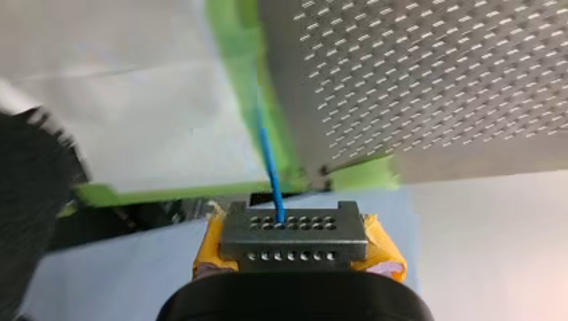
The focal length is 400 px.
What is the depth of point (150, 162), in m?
0.52
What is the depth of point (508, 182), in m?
0.75
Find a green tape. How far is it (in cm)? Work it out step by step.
Position in the image: (367, 175)
Opposite edges: (330, 175), (391, 173)
Span in the image = √((391 − 330)² + (175 − 173)²) = 61 px
True span ≈ 7.4 cm
Distance from the camera = focal length × true span / span in the image = 400 × 7.4 / 61 = 48.5 cm
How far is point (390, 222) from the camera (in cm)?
56.8
